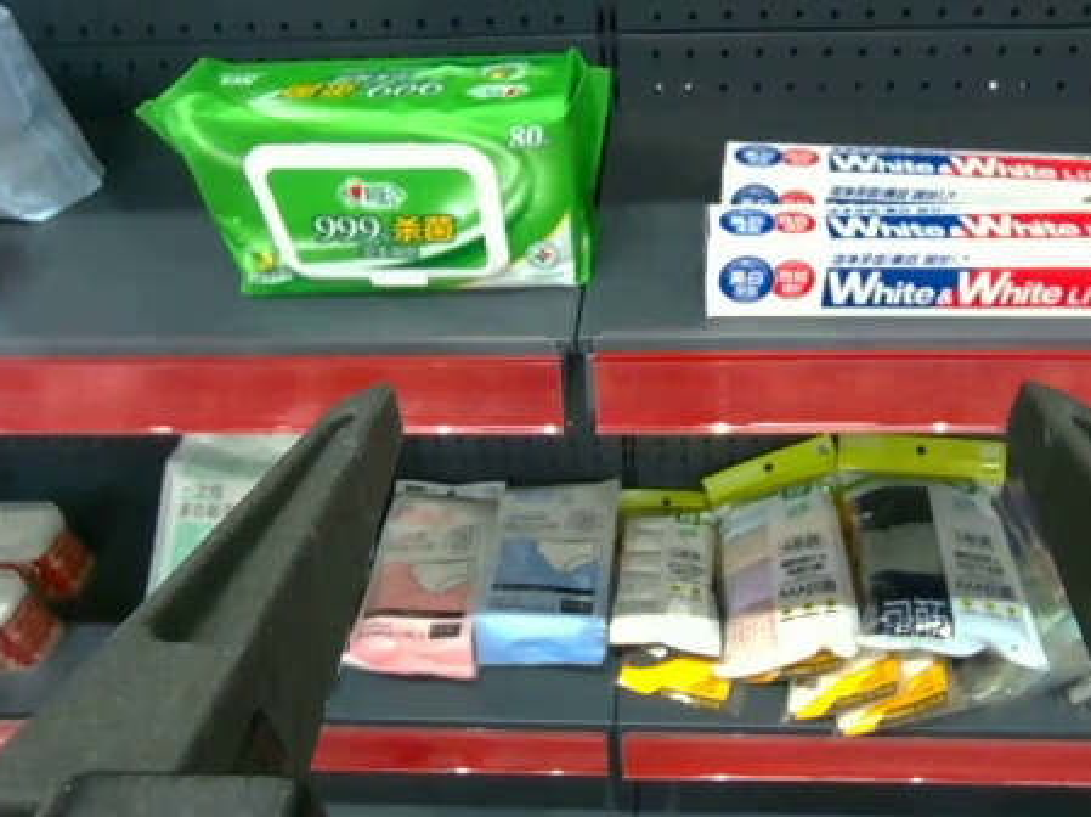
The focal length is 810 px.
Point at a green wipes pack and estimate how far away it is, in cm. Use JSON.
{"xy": [387, 171], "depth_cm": 35.8}
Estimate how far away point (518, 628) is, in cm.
71.6
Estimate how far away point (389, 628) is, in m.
0.723
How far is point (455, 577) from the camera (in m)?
0.754
